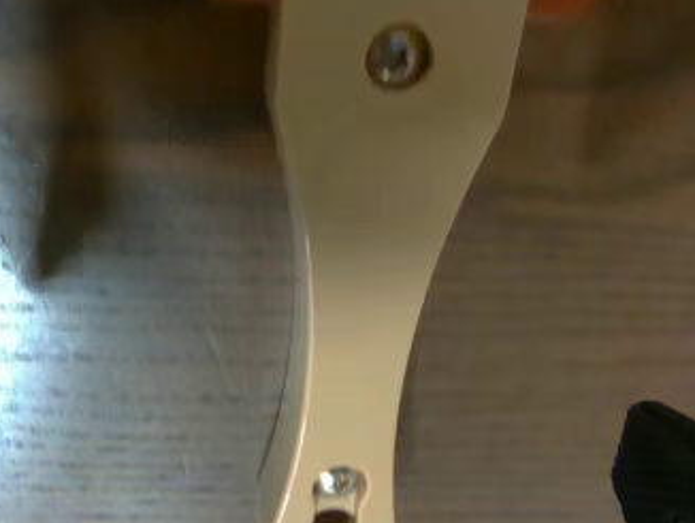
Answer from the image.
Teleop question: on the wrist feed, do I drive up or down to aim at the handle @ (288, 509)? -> Down.
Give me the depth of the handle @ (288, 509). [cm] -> About 12.4 centimeters.
